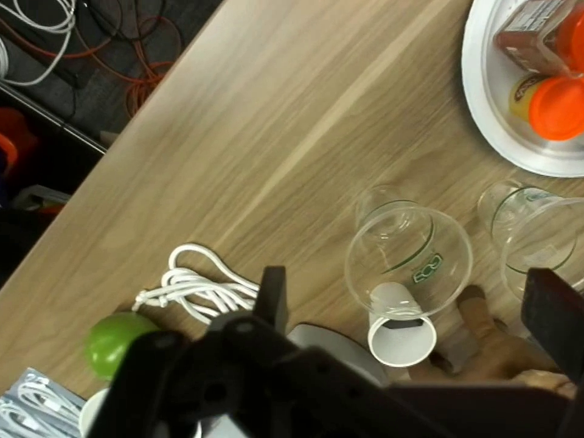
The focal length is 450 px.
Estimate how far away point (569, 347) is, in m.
0.131
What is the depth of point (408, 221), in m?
0.434
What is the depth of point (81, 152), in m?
1.407
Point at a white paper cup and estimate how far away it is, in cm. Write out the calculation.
Location: (403, 344)
Opposite edges: (370, 295), (420, 362)
Size in the image = √((420 − 370)² + (362 − 295)²) = 84 px
Actual size ≈ 7.9 cm
Distance from the camera = focal length × actual size ÷ size in the image = 450 × 7.9 ÷ 84 = 42.3 cm
